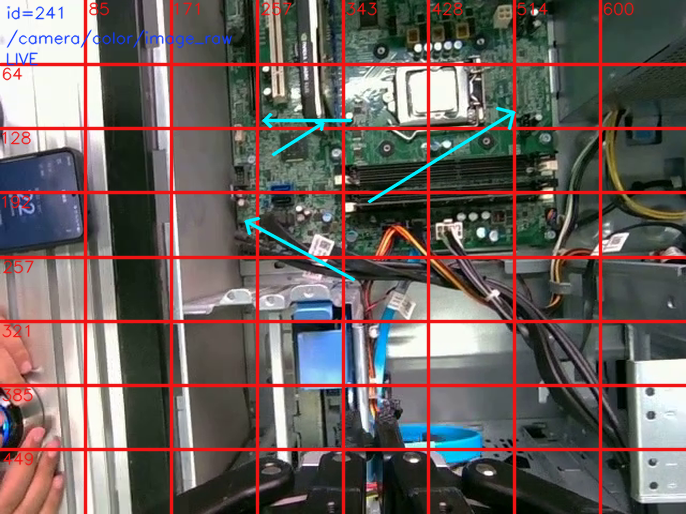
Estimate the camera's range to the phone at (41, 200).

approx. 35.4 cm

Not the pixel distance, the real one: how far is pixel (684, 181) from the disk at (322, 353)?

approx. 31.2 cm

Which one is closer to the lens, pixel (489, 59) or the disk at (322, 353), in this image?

the disk at (322, 353)

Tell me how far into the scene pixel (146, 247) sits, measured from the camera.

approx. 17.9 cm

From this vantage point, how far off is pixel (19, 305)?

approx. 37.2 cm

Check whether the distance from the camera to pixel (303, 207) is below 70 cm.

yes

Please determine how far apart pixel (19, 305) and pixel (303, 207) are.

approx. 27.2 cm

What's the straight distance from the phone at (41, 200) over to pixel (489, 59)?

approx. 38.0 cm

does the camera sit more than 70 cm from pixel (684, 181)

no

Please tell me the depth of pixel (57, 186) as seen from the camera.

approx. 35.1 cm

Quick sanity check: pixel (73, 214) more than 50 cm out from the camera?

no

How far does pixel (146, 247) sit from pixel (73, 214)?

approx. 22.5 cm

